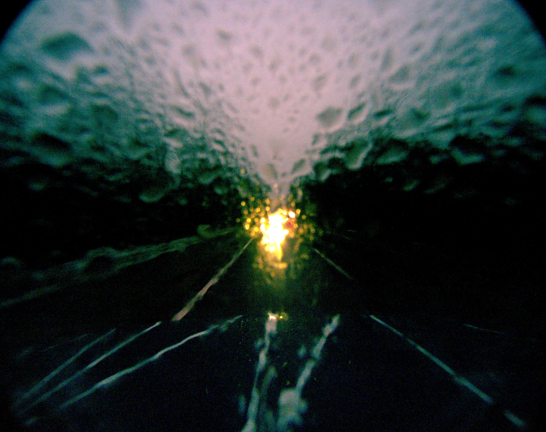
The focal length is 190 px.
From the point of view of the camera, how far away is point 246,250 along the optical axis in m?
9.56

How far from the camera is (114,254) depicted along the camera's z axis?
9824mm

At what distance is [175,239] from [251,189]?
141 ft

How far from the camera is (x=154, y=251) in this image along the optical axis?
34.9ft

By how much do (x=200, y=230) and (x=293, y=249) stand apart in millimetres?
15416

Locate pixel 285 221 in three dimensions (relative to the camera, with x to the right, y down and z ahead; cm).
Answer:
(333, 82, 5372)

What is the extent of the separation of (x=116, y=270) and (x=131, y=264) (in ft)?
2.90

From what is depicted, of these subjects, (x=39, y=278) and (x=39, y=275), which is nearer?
(x=39, y=278)

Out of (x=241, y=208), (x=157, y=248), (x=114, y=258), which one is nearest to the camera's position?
(x=114, y=258)

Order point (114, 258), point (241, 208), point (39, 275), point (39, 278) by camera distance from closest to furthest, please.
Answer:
point (39, 278) < point (39, 275) < point (114, 258) < point (241, 208)

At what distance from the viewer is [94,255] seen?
359 inches

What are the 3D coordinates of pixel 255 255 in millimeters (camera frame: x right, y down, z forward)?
(-807, 1627, 8368)

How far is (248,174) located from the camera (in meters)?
57.5

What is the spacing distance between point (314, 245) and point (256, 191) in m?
50.3

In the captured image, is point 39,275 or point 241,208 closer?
point 39,275

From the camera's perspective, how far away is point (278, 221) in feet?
125

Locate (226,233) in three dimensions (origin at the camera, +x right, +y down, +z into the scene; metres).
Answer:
(-5.25, 1.70, 21.36)

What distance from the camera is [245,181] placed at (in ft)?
184

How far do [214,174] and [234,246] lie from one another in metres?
22.5

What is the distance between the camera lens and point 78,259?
8497 millimetres

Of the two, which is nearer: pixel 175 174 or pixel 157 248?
pixel 157 248

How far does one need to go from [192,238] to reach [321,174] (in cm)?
5188

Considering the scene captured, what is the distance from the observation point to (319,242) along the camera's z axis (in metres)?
11.8
